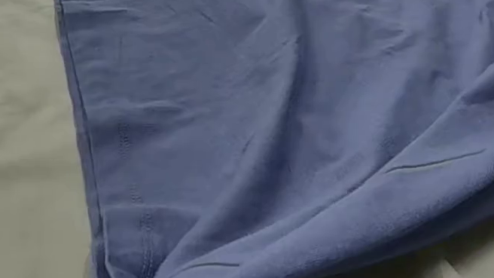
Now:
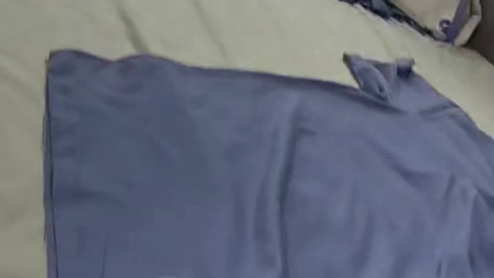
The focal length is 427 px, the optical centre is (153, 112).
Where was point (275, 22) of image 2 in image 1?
out of view
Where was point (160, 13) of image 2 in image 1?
out of view
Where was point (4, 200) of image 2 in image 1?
[19, 97]
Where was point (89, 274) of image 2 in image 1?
[128, 139]
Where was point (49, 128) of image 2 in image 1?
[57, 25]
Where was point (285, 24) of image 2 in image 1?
out of view
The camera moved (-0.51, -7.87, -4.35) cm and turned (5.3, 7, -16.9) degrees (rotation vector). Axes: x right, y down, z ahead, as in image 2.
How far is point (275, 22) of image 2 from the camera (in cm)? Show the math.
Match in image 1: out of view, so can't triangulate
Estimated depth ≈ 72.9 cm
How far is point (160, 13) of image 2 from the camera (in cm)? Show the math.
Match in image 1: out of view, so can't triangulate
Estimated depth ≈ 63.8 cm
